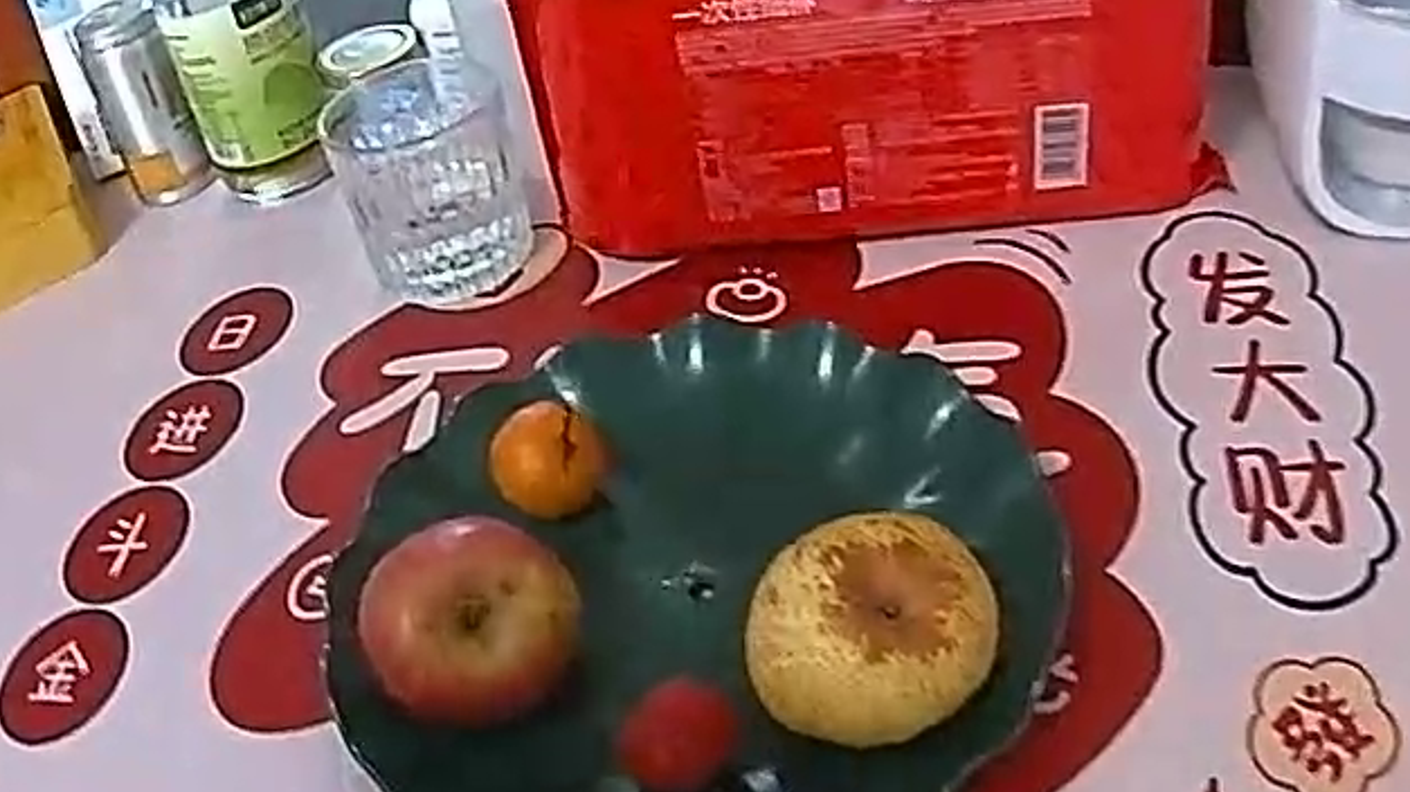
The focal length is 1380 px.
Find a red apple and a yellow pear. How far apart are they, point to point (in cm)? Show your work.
Red apple: pixel (471, 622), depth ≈ 40.5 cm
Yellow pear: pixel (875, 628), depth ≈ 36.7 cm
Difference in the image plane ≈ 11.3 cm
Depth difference = 40.5 − 36.7 = 3.8 cm
Distance = √(difference in the image plane² + depth difference²) = √(11.3² + 3.8²) = 11.9 cm
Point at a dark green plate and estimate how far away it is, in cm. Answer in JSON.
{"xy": [943, 426], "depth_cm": 46.5}
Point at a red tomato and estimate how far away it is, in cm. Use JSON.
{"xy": [678, 734], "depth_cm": 38.5}
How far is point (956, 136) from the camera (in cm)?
53.5
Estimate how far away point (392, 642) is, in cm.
40.3
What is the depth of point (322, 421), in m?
0.570
